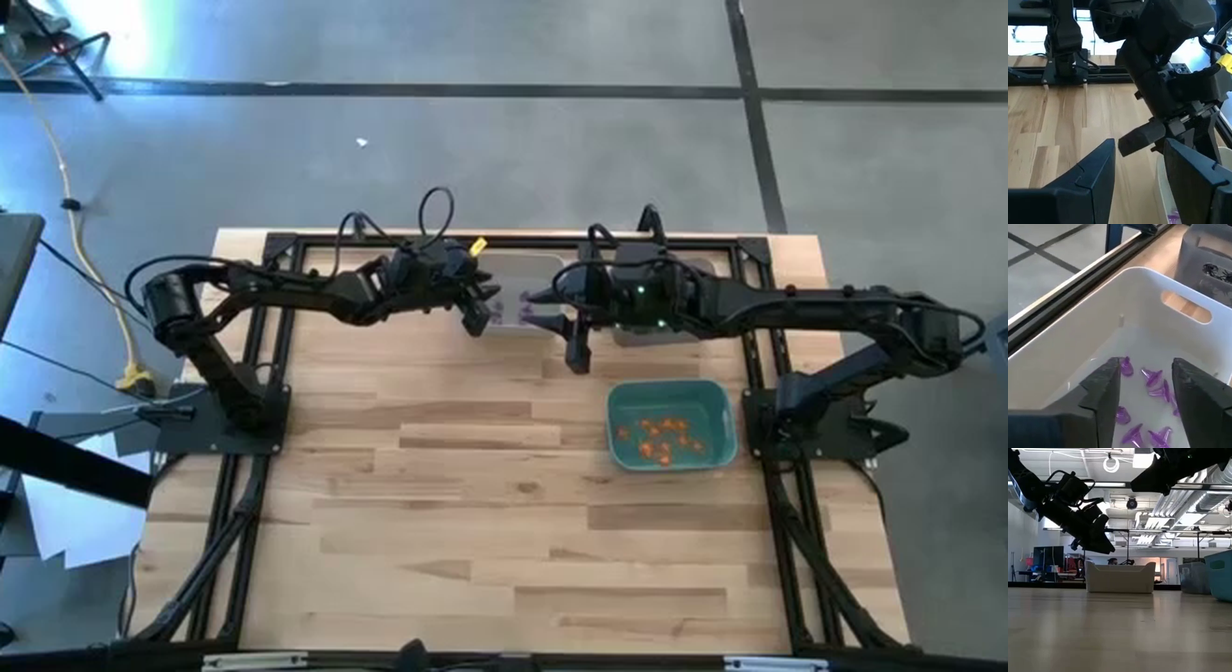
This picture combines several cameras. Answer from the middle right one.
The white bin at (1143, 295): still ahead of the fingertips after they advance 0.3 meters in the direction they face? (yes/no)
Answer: No.
